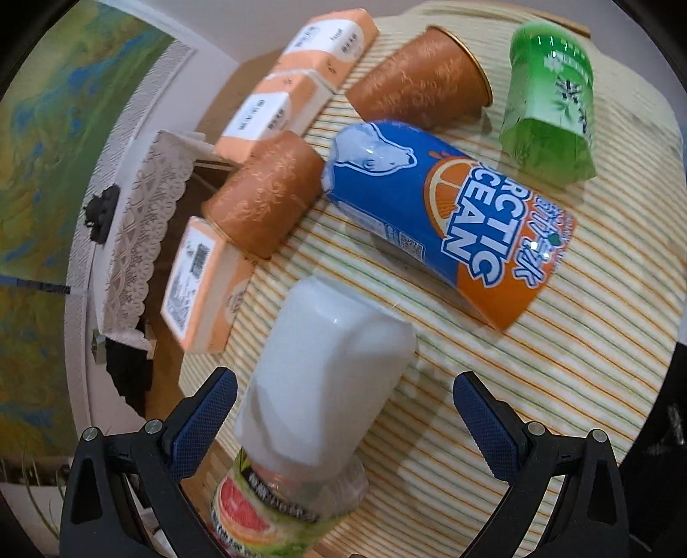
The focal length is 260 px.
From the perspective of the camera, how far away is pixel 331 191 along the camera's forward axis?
13.2 cm

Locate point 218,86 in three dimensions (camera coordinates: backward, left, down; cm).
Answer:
(-106.3, 74.6, -121.4)

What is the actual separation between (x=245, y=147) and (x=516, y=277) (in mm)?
221

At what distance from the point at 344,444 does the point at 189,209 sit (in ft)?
4.107

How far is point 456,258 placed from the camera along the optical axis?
97 millimetres

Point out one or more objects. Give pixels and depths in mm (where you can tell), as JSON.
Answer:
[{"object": "green bottle", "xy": [549, 99]}, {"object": "striped cloth", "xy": [536, 386], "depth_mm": 114}, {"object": "white-capped bottle", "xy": [326, 378], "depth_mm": 104}, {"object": "blue-orange can", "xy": [446, 214], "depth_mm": 94}]

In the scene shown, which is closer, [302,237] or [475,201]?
[475,201]

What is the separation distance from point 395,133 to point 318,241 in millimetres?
107

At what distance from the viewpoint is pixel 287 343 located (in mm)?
111

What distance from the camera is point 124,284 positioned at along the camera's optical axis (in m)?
0.650

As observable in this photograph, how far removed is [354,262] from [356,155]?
0.267ft

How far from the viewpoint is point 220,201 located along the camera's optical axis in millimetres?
157

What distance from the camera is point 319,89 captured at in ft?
0.642

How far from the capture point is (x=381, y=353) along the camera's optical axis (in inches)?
4.21

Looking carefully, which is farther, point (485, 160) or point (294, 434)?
point (485, 160)

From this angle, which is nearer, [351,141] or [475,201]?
[475,201]

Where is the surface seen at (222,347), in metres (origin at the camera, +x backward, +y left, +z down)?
(-0.232, 0.118, 0.053)

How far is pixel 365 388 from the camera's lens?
0.108 meters
